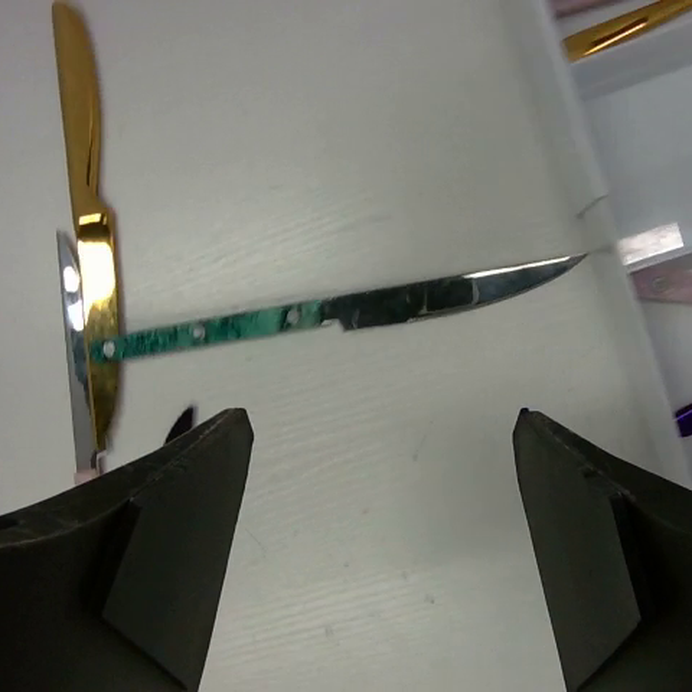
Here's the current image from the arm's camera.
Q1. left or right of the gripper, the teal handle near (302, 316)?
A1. left

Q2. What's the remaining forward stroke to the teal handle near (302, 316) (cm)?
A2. approx. 10.6 centimetres

